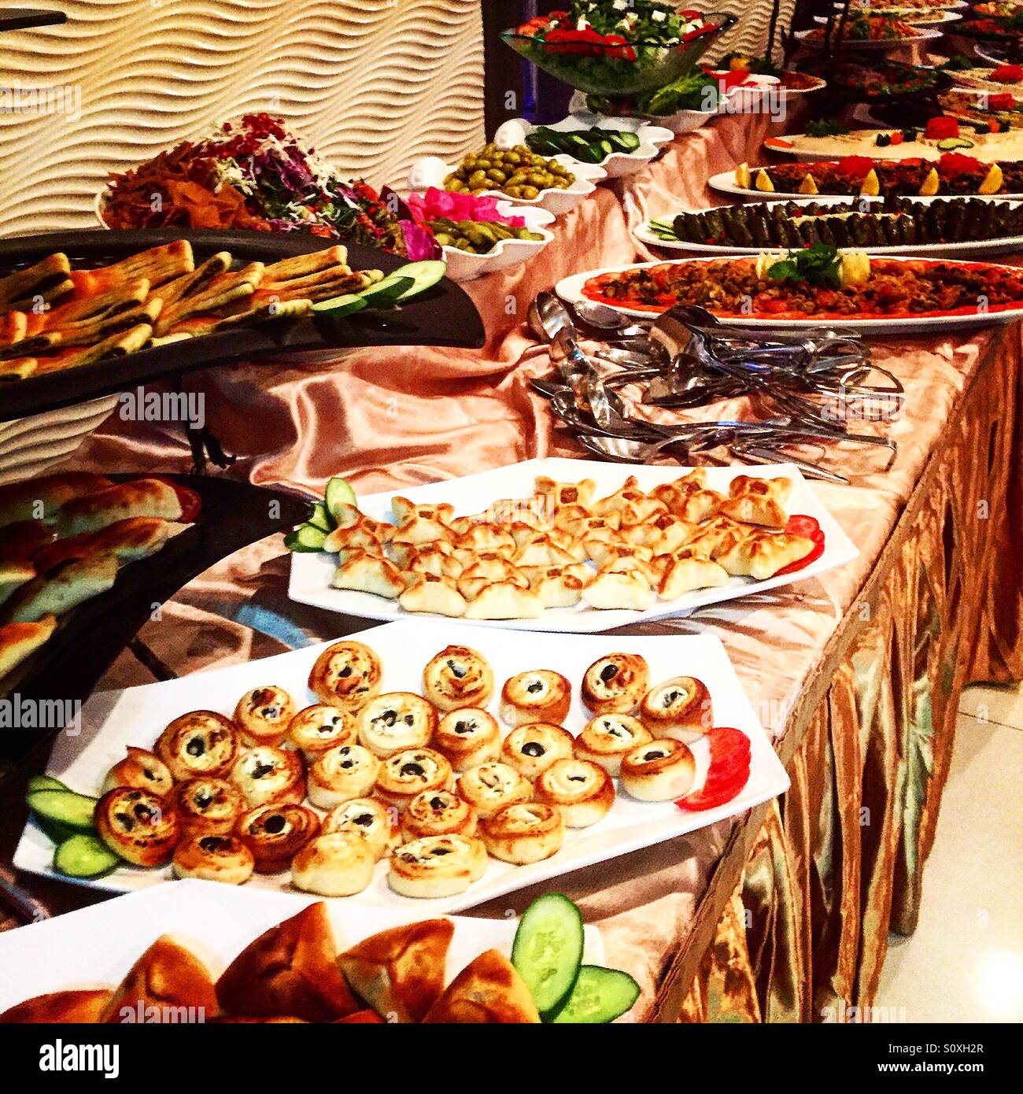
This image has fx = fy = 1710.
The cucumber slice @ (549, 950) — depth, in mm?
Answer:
945mm
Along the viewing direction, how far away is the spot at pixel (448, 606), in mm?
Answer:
1294mm
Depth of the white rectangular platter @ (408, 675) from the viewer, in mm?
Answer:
1232mm
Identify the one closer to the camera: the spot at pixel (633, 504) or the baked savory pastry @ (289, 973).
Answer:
the baked savory pastry @ (289, 973)
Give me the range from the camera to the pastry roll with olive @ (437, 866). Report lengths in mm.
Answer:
1024mm
